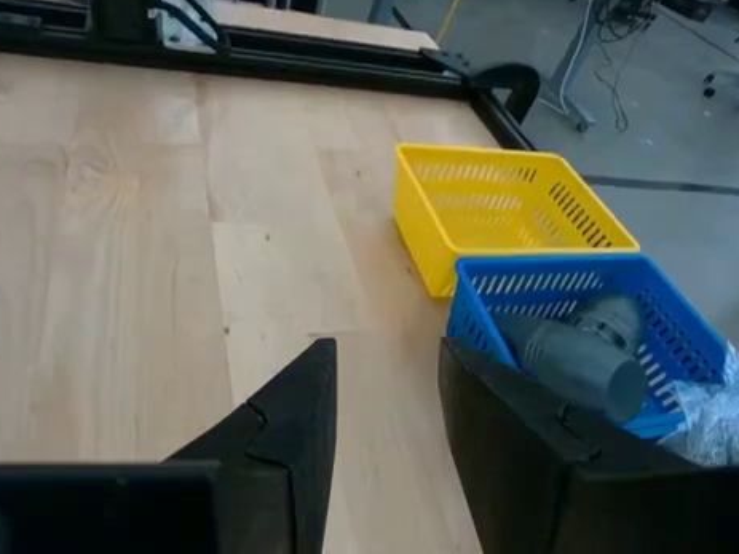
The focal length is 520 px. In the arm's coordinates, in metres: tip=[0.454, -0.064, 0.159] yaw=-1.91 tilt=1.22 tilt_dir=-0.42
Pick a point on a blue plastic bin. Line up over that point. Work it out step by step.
Blue plastic bin: at (527, 284)
Where the gripper would land: below the picture
Error right in the picture ~ 0.137 m
Error up in the picture ~ 0.169 m
Picture right, in the arm's axes = (cos(yaw), sin(yaw)) = (cos(-1.91), sin(-1.91)) = (-0.333, -0.943)
Picture up, in the arm's axes = (-sin(yaw), cos(yaw)) = (0.943, -0.333)
Move = error right * picture right + error up * picture up = 0.137 * (-0.333, -0.943) + 0.169 * (0.943, -0.333) = (0.114, -0.185) m
New position = tip + move = (0.454, -0.064) + (0.114, -0.185) = (0.568, -0.249) m
Length of the move = sqrt(0.114**2 + (-0.185)**2) = 0.217 m
Lined up to begin with (within 0.02 m)? 0.217 >= 0.02, so no
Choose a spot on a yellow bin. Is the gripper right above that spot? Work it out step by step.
Yellow bin: at (487, 201)
Where the gripper would land: below the picture
Error right in the picture ~ 0.143 m
Error up in the picture ~ 0.286 m
Picture right, in the arm's axes = (cos(yaw), sin(yaw)) = (cos(-1.91), sin(-1.91)) = (-0.333, -0.943)
Picture up, in the arm's axes = (-sin(yaw), cos(yaw)) = (0.943, -0.333)
Move = error right * picture right + error up * picture up = 0.143 * (-0.333, -0.943) + 0.286 * (0.943, -0.333) = (0.222, -0.230) m
New position = tip + move = (0.454, -0.064) + (0.222, -0.230) = (0.676, -0.294) m
Length of the move = sqrt(0.222**2 + (-0.230)**2) = 0.320 m
Lined up (within 0.02 m)? 0.320 >= 0.02, so no
